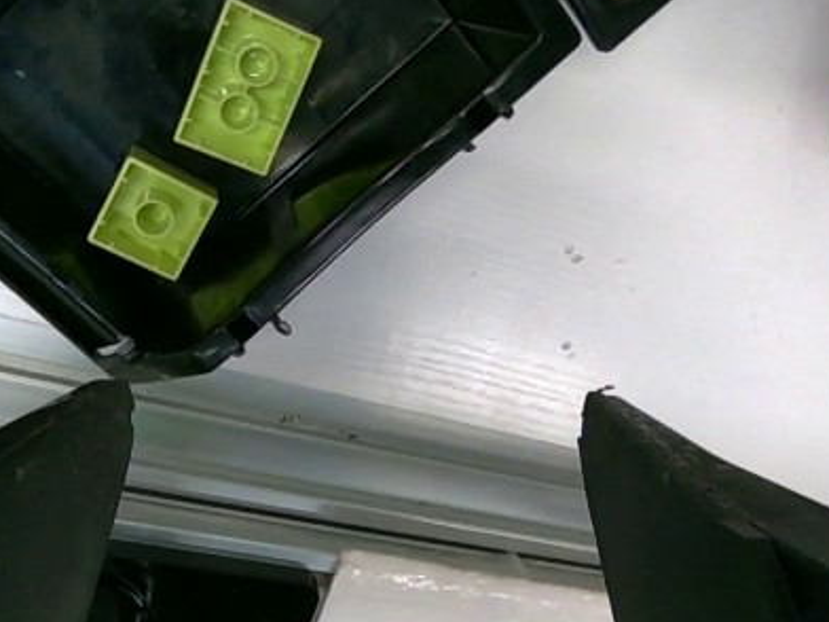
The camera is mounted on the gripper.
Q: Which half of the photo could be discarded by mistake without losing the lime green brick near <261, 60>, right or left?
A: right
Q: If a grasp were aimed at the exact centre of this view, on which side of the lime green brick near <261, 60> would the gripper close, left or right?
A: right
